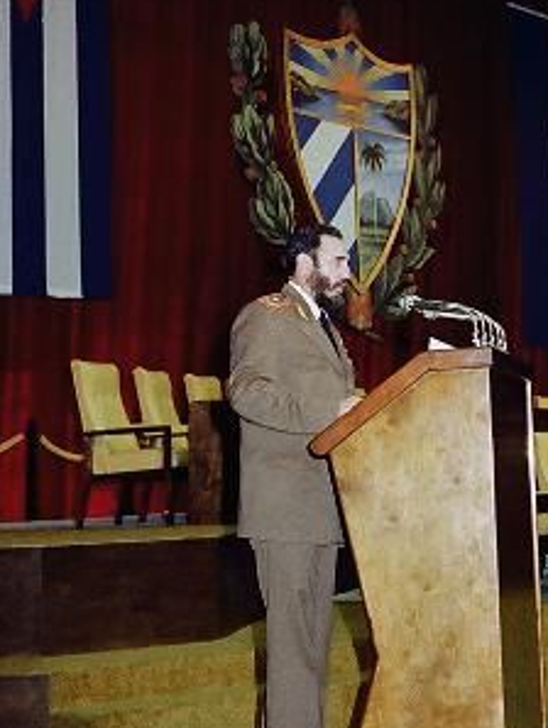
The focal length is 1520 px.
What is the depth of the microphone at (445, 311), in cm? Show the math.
Edge pixels: (395, 300), (507, 346)
Real span parallel to the image plane: about 21.8 cm
Span in the image = sqrt((507 - 395)^2 + (346 - 300)^2) = 121 px
Depth = focal length * real span / span in the image = 1520 * 21.8 / 121 = 273.9 cm
